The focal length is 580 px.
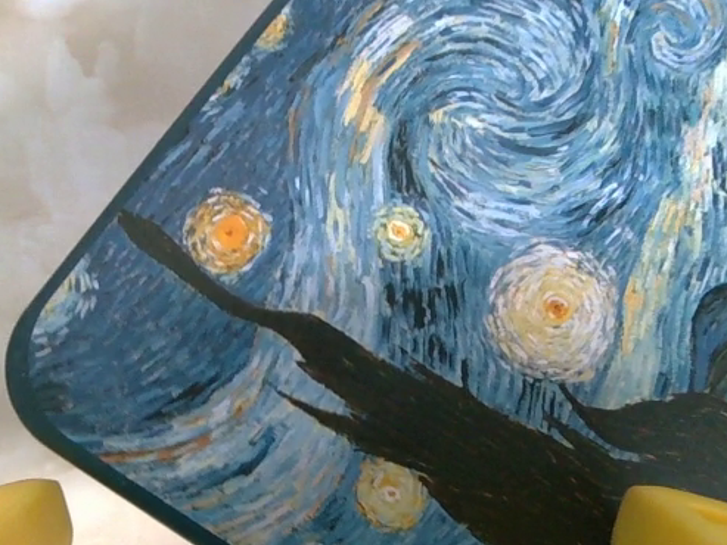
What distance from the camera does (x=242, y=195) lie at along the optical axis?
0.291ft

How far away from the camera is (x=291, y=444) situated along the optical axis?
8.3cm

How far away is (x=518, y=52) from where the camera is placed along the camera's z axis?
0.10m

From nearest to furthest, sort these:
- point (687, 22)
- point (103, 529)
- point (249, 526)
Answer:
1. point (249, 526)
2. point (687, 22)
3. point (103, 529)

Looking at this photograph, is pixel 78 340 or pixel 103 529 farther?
pixel 103 529

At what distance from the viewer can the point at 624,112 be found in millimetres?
106

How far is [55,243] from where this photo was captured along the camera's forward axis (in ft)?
0.51

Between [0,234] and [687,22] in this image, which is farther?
[0,234]

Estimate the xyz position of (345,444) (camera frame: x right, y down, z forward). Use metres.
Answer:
(-0.003, 0.025, 0.084)

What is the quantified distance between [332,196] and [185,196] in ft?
0.07

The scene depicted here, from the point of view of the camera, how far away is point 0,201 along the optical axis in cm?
15.4

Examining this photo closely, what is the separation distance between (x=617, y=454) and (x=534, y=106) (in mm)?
59

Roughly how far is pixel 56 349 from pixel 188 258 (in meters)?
0.02

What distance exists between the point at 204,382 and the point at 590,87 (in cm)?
8.3

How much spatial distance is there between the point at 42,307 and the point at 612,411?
0.292 ft

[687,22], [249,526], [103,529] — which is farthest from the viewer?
[103,529]

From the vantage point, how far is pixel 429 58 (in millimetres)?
100

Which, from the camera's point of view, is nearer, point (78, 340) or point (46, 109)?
point (78, 340)

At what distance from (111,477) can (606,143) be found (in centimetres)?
9.7

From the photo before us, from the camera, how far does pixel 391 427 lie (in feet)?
0.28

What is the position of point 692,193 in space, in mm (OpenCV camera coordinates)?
(57, -14, 103)

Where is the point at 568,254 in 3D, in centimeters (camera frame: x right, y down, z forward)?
(3.3, -0.3, 9.6)

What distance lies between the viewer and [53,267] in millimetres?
153
